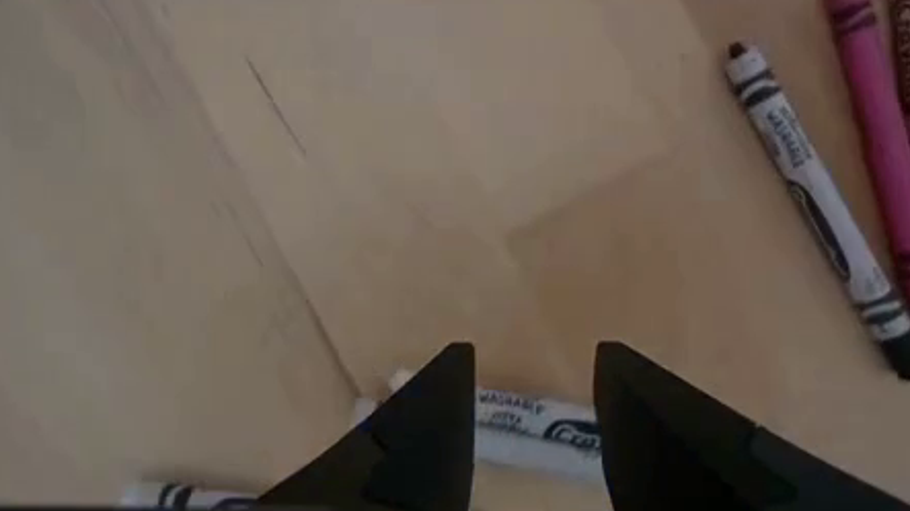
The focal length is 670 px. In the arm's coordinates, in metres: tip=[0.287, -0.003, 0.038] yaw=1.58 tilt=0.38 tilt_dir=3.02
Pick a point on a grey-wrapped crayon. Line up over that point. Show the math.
Grey-wrapped crayon: pixel (518, 431)
Spot straight below the gripper: (512, 328)
Error right in the picture ≈ 0.002 m
Error up in the picture ≈ -0.023 m
Picture right, in the arm's axes = (cos(yaw), sin(yaw)) = (cos(1.58), sin(1.58)) = (-0.009, 1.000)
Picture up, in the arm's axes = (-sin(yaw), cos(yaw)) = (-1.000, -0.009)
Move = error right * picture right + error up * picture up = 0.002 * (-0.009, 1.000) + (-0.023) * (-1.000, -0.009) = (0.023, 0.002) m
Target = tip + move = (0.287, -0.003) + (0.023, 0.002) = (0.310, -0.001) m
Distance to move = sqrt(0.023^2 + 0.002^2) = 0.023 m
Lined up before moving (within 0.02 m)? 0.023 >= 0.02, so no
